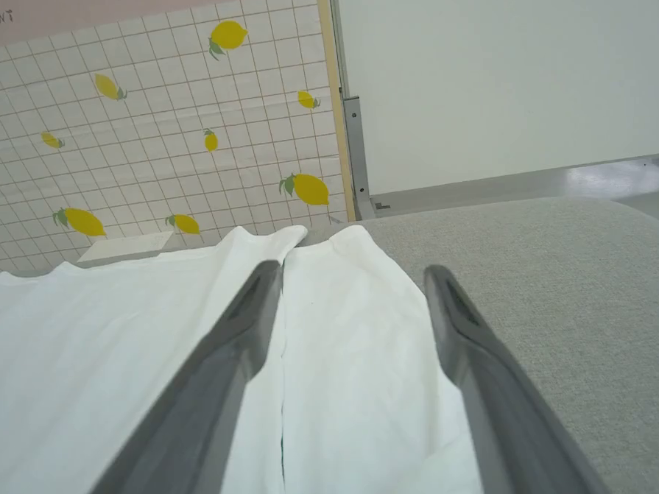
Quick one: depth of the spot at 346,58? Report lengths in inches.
Roughly 35.1 inches

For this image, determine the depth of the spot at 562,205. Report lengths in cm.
Roughly 38.7 centimetres

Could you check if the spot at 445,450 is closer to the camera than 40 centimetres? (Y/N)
Y

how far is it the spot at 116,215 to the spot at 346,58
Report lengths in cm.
Roughly 70.3 centimetres

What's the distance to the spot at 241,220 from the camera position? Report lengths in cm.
Roughly 93.0 centimetres

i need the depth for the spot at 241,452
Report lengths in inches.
Roughly 7.6 inches

